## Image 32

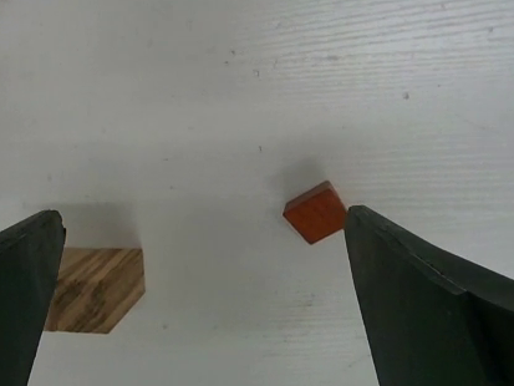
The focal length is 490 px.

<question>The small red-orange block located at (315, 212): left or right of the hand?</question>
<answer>right</answer>
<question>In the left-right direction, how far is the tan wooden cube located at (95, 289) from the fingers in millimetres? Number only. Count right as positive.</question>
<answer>-60</answer>
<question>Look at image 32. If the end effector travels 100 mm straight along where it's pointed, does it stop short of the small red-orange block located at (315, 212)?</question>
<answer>nope</answer>
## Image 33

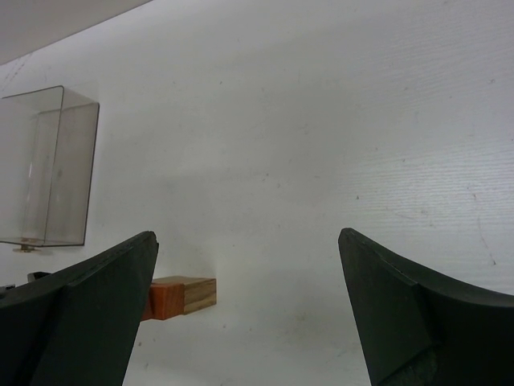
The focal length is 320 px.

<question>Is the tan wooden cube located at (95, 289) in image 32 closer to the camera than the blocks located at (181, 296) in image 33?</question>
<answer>yep</answer>
